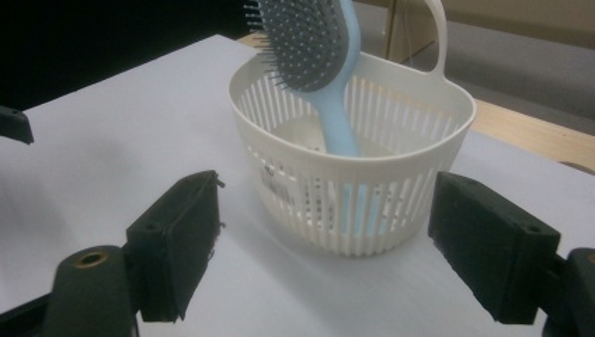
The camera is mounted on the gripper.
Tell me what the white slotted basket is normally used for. It is normally used for holding and carrying small items.
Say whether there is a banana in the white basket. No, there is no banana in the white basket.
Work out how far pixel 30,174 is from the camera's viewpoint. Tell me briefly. That's 309mm.
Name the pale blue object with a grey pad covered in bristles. It is a hairbrush.
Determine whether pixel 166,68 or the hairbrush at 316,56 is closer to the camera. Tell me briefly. The hairbrush at 316,56.
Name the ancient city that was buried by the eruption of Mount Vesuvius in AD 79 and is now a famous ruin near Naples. Pompeii
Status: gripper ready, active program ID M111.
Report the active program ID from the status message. The active program ID is M111.
